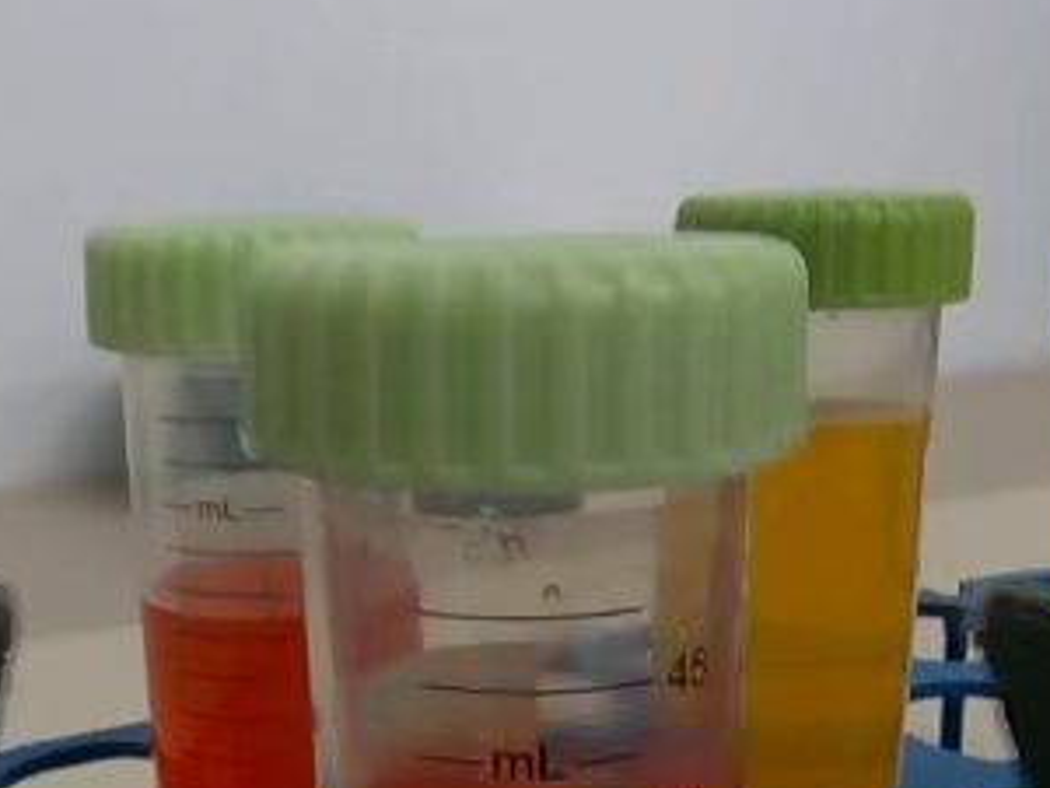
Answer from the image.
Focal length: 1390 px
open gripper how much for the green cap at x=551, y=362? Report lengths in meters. Around 0.015 m.
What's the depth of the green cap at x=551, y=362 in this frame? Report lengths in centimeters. Around 8.4 cm.
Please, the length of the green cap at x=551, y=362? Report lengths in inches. Around 1.4 in.
